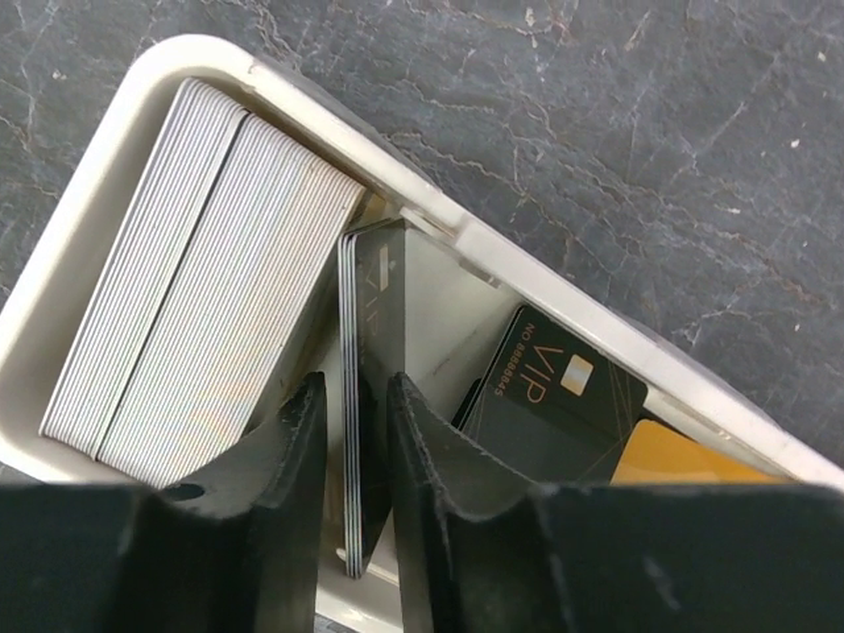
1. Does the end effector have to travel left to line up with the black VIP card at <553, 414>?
no
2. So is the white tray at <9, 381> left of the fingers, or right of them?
left
